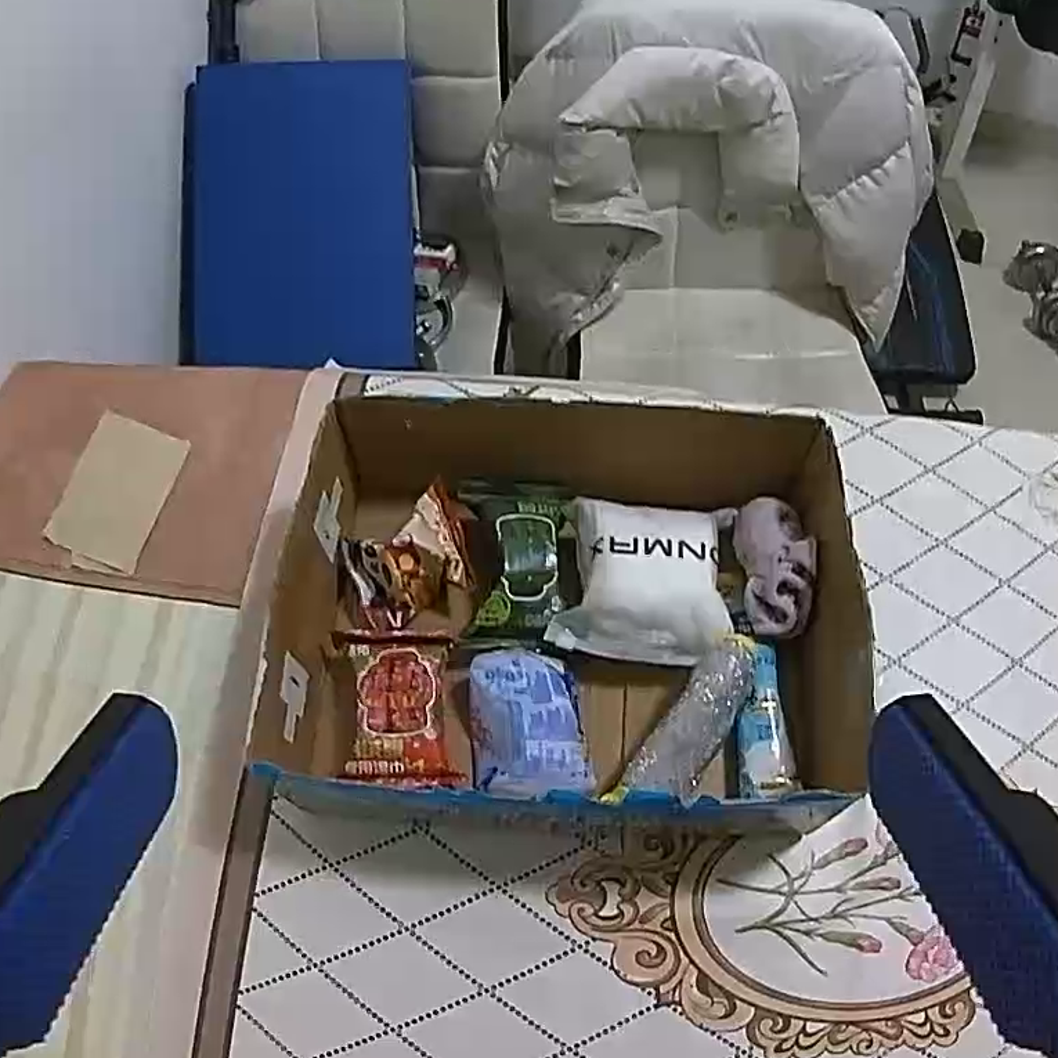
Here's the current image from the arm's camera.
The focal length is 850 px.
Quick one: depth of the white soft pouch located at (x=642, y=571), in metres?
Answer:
0.519 metres
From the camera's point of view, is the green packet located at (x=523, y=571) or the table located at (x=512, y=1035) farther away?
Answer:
the green packet
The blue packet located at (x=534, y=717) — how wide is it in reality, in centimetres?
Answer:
6.4 centimetres
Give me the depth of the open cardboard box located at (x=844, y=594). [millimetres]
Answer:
477 millimetres
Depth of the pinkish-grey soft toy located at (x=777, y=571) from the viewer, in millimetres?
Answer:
515 millimetres
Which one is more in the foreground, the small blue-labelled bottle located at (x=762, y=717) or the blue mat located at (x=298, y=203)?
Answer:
the small blue-labelled bottle
